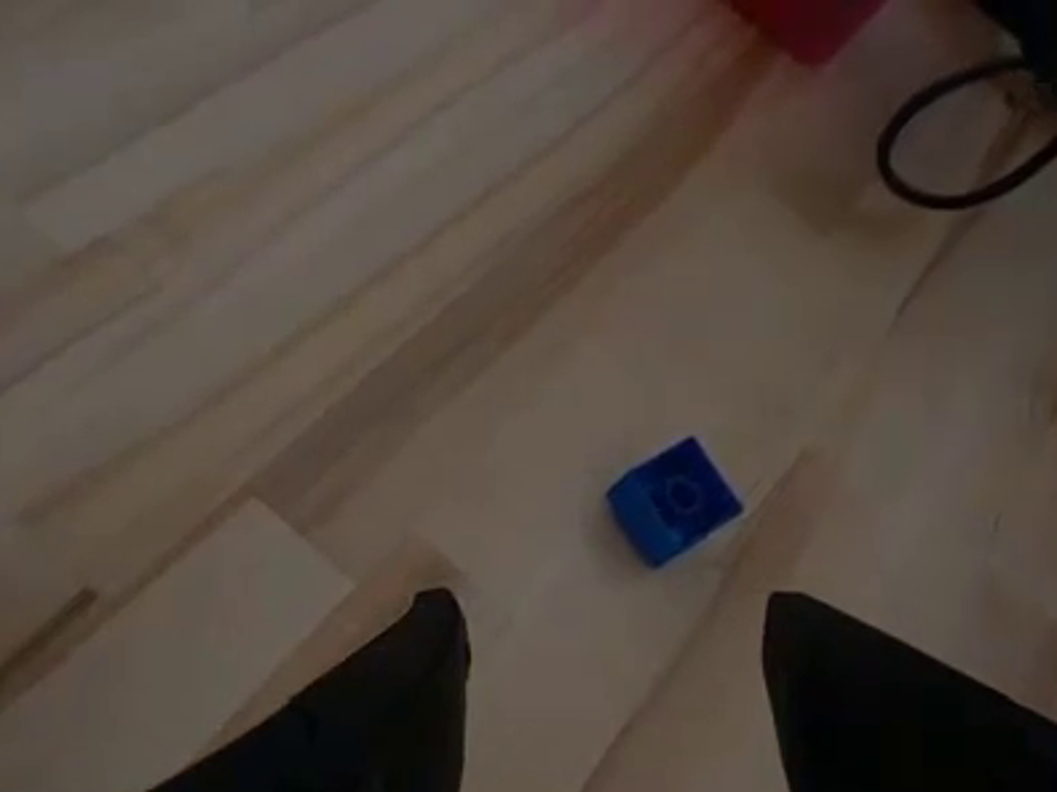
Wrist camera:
Width of the small blue studded brick at (673,496) please. (in inches)
Approximately 1.5 inches.
Need depth of the small blue studded brick at (673,496) from the camera. (in inches)
Roughly 11.6 inches from the viewpoint.
